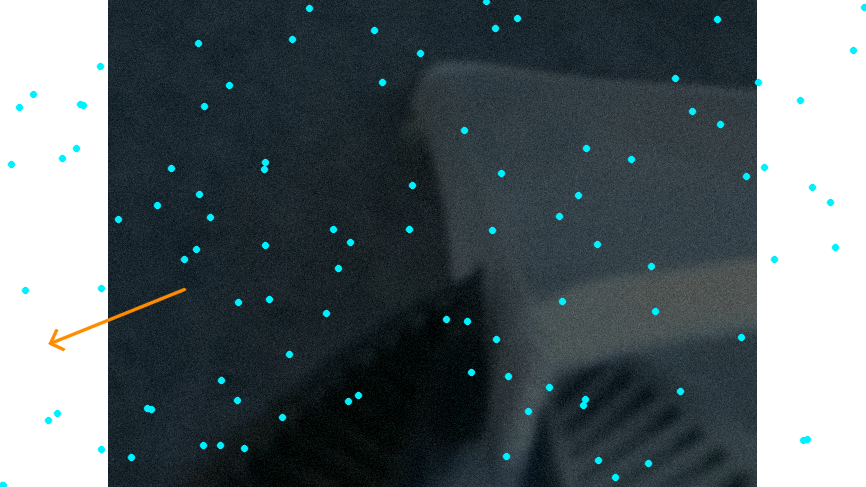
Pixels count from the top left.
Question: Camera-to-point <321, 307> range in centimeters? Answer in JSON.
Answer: {"estimate_cm": 30.4}

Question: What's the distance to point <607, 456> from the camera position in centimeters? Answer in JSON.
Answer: {"estimate_cm": 10.3}

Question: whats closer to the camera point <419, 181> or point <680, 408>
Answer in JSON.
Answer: {"estimate": "point <680, 408>"}

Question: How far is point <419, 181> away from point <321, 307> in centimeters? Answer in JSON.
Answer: {"estimate_cm": 4.6}

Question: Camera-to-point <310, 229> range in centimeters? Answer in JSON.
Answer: {"estimate_cm": 30.6}

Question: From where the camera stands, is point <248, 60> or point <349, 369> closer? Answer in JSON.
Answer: {"estimate": "point <349, 369>"}

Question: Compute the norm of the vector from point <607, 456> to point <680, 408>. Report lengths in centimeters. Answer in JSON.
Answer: {"estimate_cm": 1.0}

